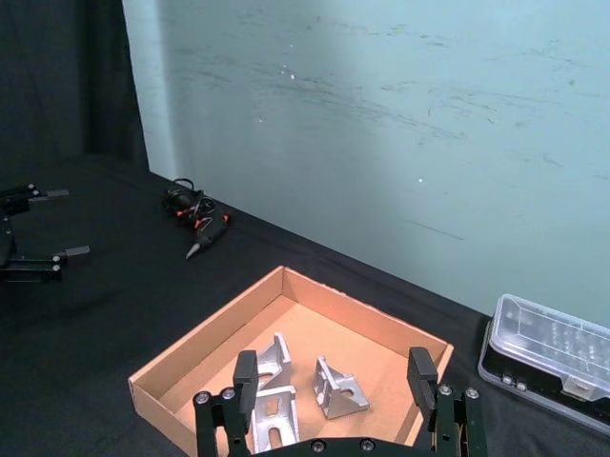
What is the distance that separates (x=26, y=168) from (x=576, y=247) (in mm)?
971

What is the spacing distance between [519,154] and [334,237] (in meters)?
0.422

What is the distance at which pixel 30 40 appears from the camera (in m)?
0.701

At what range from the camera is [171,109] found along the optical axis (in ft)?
3.454

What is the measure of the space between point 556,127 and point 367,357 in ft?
1.527

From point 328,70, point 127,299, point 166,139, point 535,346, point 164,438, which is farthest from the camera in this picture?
point 166,139

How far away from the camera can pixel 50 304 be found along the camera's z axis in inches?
15.72

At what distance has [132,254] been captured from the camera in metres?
0.490

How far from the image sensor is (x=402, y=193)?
0.747m

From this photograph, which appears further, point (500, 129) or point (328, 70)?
point (328, 70)

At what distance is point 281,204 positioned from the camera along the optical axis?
0.943m

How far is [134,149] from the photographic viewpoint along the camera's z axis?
3.154ft

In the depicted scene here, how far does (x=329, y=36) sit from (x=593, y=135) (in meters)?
0.472

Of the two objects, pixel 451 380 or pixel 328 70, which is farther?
pixel 328 70

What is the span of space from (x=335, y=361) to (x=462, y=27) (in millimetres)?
543

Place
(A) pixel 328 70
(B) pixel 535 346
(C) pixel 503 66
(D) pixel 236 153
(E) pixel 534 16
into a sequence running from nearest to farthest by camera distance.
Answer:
(B) pixel 535 346
(E) pixel 534 16
(C) pixel 503 66
(A) pixel 328 70
(D) pixel 236 153

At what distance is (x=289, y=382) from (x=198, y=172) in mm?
862

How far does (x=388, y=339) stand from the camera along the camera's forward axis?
387 mm

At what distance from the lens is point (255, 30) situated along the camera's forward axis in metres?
0.803

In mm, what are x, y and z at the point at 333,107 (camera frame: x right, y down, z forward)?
(59, -250, 765)

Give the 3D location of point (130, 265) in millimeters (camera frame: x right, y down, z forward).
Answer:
(-220, 45, 471)

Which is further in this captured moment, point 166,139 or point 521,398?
point 166,139

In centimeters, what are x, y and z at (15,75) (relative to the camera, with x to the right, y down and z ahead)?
(-54.2, -28.9, 69.9)
